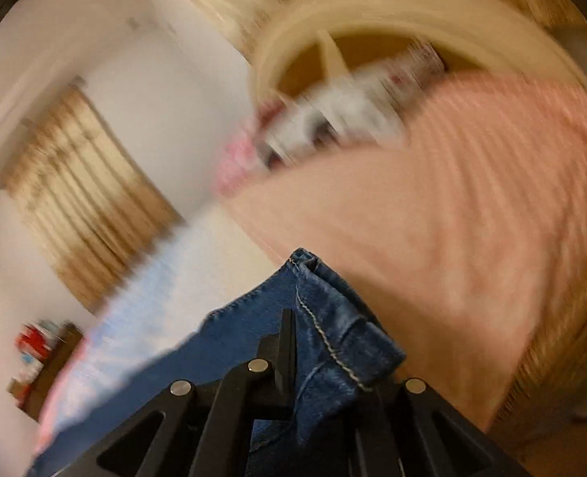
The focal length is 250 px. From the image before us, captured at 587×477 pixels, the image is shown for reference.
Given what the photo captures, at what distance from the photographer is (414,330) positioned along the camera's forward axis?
144 millimetres

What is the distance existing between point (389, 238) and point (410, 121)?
0.907ft

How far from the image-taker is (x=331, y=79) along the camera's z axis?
31.45 inches

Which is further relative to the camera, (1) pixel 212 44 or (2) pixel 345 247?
(1) pixel 212 44

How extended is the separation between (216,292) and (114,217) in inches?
89.48

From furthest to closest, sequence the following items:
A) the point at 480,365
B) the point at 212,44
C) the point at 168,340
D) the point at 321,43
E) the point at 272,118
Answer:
the point at 212,44 → the point at 272,118 → the point at 321,43 → the point at 168,340 → the point at 480,365

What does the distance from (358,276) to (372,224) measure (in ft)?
0.216

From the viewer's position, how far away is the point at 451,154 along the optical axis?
24.5cm

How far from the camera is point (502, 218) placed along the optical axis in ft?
0.500

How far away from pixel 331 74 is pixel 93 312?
301.0 centimetres

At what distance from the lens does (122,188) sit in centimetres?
192.5

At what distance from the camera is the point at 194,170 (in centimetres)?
219.8

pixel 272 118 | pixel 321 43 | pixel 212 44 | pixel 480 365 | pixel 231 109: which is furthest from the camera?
pixel 231 109

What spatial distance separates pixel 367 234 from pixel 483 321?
5.68 inches

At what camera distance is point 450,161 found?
238 mm

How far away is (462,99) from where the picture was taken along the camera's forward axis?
30.7 centimetres

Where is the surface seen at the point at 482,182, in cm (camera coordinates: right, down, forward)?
(18.6, -5.7, 18.9)

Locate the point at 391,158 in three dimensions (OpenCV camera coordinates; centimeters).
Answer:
(13.8, -11.5, 32.2)

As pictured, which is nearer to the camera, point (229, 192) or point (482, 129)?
point (482, 129)

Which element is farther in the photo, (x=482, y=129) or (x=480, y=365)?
(x=482, y=129)

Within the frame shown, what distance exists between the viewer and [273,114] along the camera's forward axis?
1.080 m

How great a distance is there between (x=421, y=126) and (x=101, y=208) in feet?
8.418

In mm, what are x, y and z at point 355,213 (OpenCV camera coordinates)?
(72, -29, 281)
